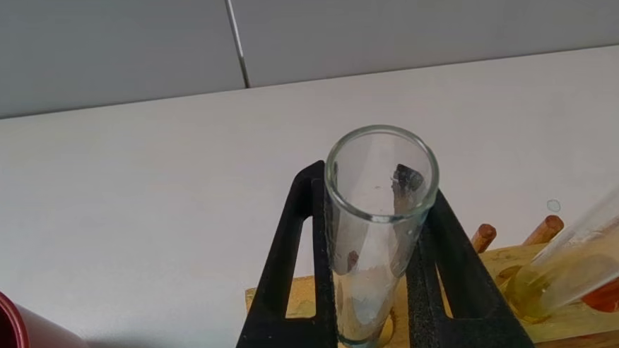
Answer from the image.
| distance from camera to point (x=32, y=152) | 333 mm |
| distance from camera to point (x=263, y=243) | 284 mm |
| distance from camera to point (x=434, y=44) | 337 mm |
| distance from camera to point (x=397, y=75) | 355 mm |
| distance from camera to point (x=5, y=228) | 300 mm |
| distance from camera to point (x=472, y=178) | 301 mm |
